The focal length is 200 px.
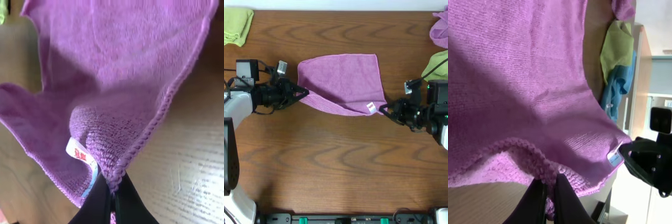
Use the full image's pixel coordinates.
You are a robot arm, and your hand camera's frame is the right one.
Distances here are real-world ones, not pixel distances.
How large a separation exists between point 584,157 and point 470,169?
0.161 metres

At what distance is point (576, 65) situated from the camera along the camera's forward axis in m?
0.316

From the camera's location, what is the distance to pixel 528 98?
0.693 feet

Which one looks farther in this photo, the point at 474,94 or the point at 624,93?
the point at 624,93

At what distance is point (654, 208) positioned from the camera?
9.283 ft

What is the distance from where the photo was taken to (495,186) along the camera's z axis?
19.2 cm

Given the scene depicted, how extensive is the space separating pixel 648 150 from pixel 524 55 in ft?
0.757

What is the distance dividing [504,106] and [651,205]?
10.618 ft

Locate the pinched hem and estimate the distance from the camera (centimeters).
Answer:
(548, 180), 8.3 centimeters

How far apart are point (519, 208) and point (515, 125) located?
0.442 ft

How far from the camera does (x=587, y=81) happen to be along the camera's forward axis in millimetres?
407

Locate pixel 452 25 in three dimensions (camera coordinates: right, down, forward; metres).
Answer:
(-0.069, -0.055, 0.124)

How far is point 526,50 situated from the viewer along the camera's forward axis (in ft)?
0.643

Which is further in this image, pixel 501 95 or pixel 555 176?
pixel 501 95

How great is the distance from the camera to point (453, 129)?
0.131 metres

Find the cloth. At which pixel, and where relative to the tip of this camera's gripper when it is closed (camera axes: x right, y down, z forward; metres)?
(472, 81), offset (-0.057, -0.056, 0.049)

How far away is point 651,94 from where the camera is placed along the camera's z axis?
277.4 cm

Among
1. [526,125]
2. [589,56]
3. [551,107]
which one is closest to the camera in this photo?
[526,125]

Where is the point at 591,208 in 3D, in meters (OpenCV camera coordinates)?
(0.091, 0.284, 0.597)
